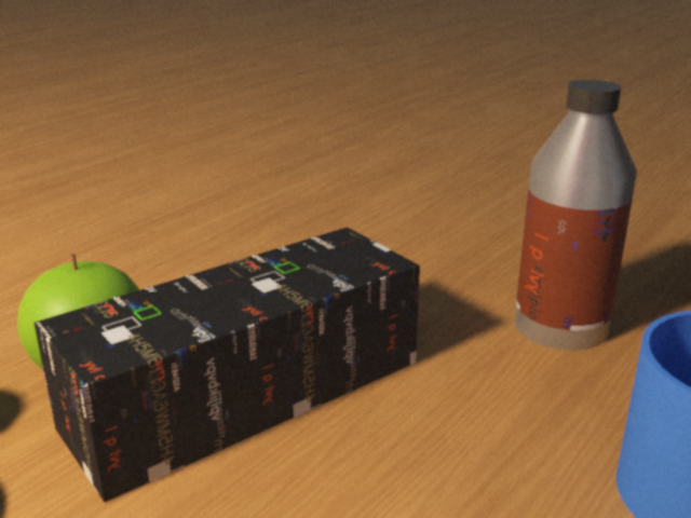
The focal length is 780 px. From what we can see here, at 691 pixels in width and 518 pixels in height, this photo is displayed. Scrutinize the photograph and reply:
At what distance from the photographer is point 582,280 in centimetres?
47.9

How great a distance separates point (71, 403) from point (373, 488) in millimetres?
153

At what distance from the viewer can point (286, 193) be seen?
75.2cm

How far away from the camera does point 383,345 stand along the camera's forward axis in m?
0.464

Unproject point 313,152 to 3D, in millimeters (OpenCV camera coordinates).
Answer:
(-35, -118, 864)

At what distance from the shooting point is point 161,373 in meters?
0.372

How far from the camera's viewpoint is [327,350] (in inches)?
17.16

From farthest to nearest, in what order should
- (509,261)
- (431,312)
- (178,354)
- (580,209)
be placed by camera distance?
(509,261)
(431,312)
(580,209)
(178,354)

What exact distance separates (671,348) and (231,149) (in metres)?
0.589

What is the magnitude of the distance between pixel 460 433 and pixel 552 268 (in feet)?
0.406

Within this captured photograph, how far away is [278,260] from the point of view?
18.21 inches

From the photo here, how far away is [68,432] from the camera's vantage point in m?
0.402

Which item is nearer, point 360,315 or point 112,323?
point 112,323

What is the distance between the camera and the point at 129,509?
376 mm

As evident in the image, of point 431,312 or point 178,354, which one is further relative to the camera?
point 431,312

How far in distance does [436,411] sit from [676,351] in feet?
0.433

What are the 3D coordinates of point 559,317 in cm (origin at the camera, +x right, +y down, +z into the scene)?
(13.5, 3.7, 49.3)
